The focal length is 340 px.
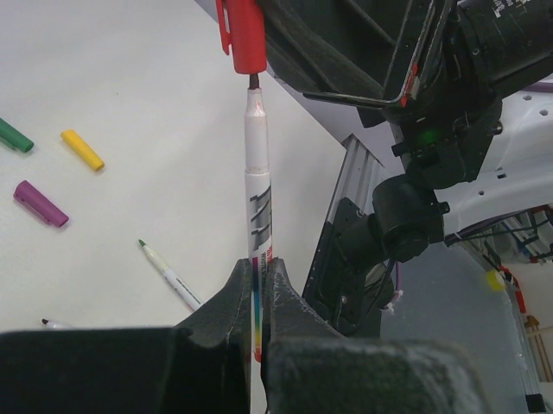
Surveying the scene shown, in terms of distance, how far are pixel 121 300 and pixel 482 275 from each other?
777mm

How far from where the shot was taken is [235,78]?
0.524 m

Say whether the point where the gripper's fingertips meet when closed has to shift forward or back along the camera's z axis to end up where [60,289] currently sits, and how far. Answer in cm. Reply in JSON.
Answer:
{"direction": "forward", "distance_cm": 9.2}

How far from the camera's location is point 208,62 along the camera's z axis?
1.638 feet

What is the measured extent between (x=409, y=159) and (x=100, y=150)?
0.921 feet

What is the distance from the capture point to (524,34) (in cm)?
20.1

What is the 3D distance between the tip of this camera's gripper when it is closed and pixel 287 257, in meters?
0.259

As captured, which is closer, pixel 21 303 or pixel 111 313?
pixel 21 303

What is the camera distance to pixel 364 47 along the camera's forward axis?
14.2cm

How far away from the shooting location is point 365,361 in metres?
0.032

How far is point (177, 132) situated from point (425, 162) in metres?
0.270

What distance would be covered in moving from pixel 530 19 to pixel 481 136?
0.086 meters

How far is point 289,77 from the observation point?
153 mm

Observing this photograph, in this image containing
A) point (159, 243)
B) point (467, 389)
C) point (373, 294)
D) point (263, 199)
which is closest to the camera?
point (467, 389)

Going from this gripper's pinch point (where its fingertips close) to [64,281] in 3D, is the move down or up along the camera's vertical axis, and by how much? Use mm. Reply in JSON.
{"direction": "down", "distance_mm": 28}

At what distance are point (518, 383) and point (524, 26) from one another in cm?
66.6

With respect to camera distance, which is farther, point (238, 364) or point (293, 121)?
point (293, 121)

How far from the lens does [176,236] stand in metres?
0.323

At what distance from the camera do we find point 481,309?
2.208 feet

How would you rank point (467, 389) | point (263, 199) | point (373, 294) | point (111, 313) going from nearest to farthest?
point (467, 389) < point (263, 199) < point (111, 313) < point (373, 294)

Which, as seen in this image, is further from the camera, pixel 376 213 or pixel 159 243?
pixel 376 213

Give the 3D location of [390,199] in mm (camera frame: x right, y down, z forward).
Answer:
(127, -12, 387)

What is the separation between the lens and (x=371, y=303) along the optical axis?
0.426 meters

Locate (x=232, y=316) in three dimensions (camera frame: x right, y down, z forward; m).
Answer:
(-0.012, 0.027, 0.085)

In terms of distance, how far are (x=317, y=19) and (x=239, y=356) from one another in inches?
4.44

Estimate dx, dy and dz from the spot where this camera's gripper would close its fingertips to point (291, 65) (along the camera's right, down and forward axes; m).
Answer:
(0.013, -0.085, -0.009)

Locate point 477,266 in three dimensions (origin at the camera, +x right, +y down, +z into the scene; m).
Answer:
(0.457, 0.131, 0.774)
